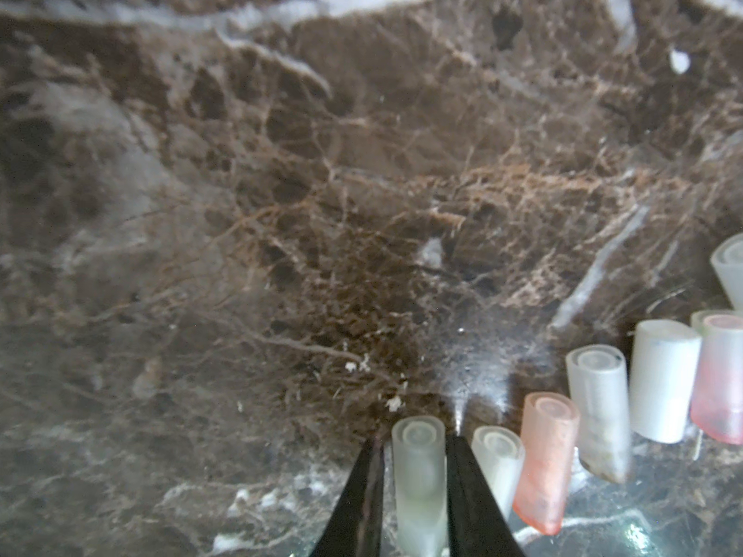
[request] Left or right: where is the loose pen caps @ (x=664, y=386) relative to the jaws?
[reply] Right, no doubt.
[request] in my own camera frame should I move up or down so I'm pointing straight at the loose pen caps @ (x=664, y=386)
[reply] Shift up, then it points at the loose pen caps @ (x=664, y=386).
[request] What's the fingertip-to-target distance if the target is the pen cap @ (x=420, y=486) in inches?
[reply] Close to 0.3 in.
